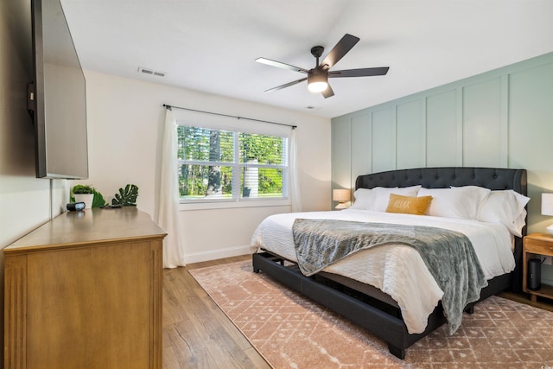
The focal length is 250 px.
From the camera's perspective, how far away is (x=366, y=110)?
4.57 m

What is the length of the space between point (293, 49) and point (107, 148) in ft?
8.41

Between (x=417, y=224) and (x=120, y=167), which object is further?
(x=120, y=167)

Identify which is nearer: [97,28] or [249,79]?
[97,28]

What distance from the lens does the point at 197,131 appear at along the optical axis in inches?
153

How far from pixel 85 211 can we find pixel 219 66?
203 cm

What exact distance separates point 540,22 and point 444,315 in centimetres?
257

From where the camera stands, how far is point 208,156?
13.0 ft

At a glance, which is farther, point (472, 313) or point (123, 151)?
point (123, 151)

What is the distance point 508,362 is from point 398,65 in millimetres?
2830

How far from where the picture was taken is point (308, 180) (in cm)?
501

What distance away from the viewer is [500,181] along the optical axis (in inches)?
115

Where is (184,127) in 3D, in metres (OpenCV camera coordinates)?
(-1.37, -0.85, 3.78)

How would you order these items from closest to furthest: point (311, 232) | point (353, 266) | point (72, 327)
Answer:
1. point (72, 327)
2. point (353, 266)
3. point (311, 232)

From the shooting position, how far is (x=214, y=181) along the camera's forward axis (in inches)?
159

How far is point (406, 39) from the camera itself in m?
2.39

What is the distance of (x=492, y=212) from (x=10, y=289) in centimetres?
367

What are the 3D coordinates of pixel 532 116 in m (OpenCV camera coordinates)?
(2.82, -0.75, 2.79)

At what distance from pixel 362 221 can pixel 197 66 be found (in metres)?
2.59

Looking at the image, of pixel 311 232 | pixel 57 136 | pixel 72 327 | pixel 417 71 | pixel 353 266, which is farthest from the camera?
pixel 417 71

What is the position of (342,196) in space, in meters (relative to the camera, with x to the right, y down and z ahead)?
(1.20, 0.22, 4.59)

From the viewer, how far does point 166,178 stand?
137 inches

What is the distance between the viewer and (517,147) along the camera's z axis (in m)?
2.91
